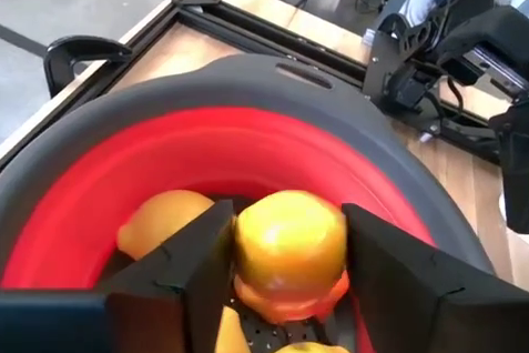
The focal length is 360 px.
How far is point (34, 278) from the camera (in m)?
0.131
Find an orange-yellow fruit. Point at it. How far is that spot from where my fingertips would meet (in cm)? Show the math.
Where the fingertips would meet: at (288, 224), depth ≈ 11.0 cm
Orange-yellow fruit: at (172, 208), depth ≈ 17.1 cm
Ahead = object depth - fingertip depth = 17.1 - 11.0 = 6.1 cm
Right of the fingertips ≈ -4.9 cm
Down from the fingertips ≈ 0.3 cm
Total distance = sqrt(ahead^2 + right^2 + down^2) = sqrt(6.1^2 + (-4.9)^2 + 0.3^2) = 7.8 cm
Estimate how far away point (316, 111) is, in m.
0.187
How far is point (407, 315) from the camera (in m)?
0.069
